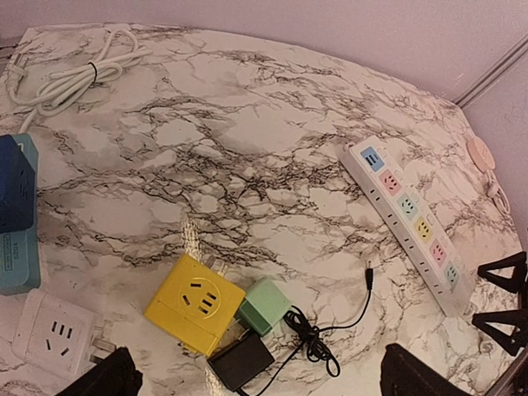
Q: Considering only the black adapter and the blue cube socket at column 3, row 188, is the blue cube socket in the foreground or the background?
Options: the foreground | the background
A: the foreground
Q: A lid slides in horizontally and hides the black adapter only after hiding the blue cube socket. From which side of the image does it enter: right or left?
Options: right | left
A: left
Q: Would the claim 'the teal power strip sits to the left of the black adapter from the camera's view' be a mistake?
Options: yes | no
A: no
Q: With image rows numbered from the top starting at zero, is the row number of the black adapter larger than that of the teal power strip?
Options: yes | no
A: yes
Q: Which side of the gripper, left or right, faces toward the blue cube socket in the camera image?
Options: left | right
A: left
